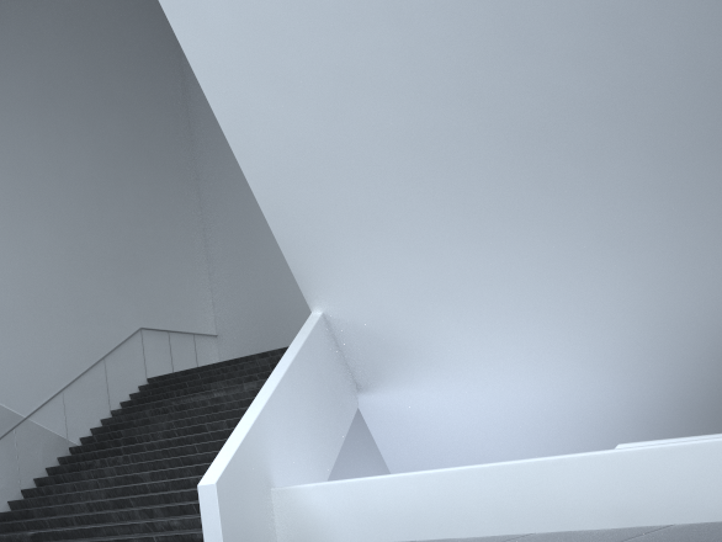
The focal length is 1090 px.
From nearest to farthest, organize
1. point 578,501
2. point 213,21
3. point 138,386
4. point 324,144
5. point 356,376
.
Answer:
point 578,501 → point 213,21 → point 324,144 → point 356,376 → point 138,386

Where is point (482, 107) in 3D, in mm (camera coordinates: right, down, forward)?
(1338, -1810, 12439)

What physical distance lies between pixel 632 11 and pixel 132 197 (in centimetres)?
1543

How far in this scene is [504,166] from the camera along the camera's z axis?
13.0 m

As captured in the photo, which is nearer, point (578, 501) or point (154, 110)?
point (578, 501)

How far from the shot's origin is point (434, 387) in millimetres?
17954

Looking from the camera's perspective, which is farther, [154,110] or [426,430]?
[154,110]

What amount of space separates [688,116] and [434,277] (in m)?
5.01

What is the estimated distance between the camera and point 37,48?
21.8 m

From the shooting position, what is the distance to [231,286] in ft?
85.9

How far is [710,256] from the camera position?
12.7 meters

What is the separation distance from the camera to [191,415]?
19189 millimetres

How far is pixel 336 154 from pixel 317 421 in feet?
13.9

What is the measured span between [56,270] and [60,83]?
13.5 ft

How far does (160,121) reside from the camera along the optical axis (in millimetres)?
25889

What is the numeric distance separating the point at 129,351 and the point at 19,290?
3604 mm

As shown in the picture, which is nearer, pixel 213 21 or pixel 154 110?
pixel 213 21

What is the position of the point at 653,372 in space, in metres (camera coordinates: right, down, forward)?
(3.90, 1.37, 14.95)

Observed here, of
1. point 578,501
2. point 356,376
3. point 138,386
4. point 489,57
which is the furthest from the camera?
point 138,386

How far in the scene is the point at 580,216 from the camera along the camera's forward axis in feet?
43.1

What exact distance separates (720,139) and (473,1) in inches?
111

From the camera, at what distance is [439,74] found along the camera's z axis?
40.5ft

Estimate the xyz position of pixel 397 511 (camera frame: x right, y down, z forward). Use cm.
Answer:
(41, 274, 1237)
